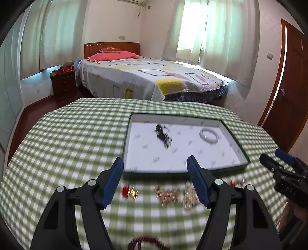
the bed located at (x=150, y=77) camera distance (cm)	64
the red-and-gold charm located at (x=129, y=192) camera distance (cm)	20
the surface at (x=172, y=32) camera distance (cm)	161
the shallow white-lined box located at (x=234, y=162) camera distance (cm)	28
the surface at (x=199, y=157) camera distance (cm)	29
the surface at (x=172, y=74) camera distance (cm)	83
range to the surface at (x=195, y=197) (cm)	18
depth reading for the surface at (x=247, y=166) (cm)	27
